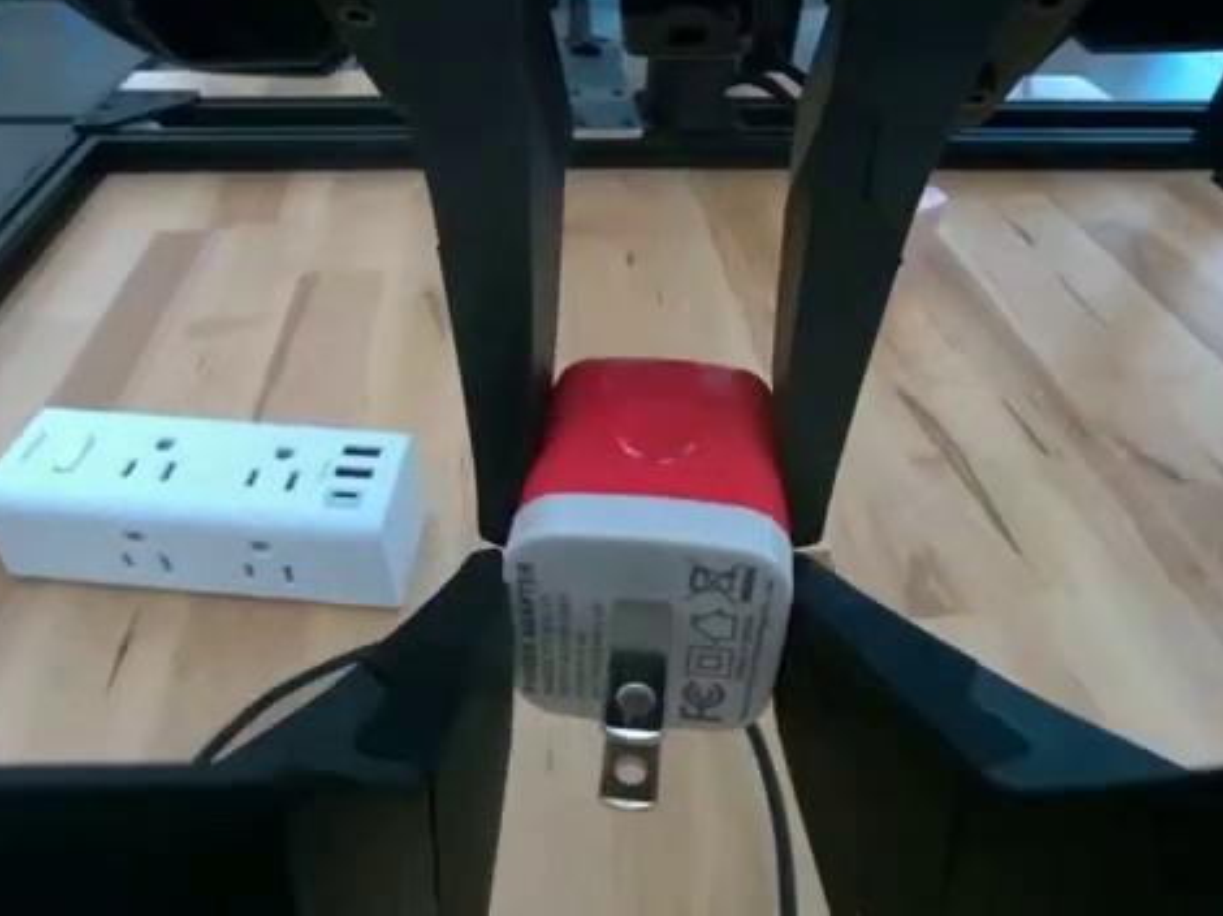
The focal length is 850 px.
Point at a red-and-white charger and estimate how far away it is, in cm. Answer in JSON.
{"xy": [649, 592], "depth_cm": 9.3}
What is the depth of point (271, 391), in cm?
36.1
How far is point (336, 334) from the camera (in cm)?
39.6
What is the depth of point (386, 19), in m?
0.10
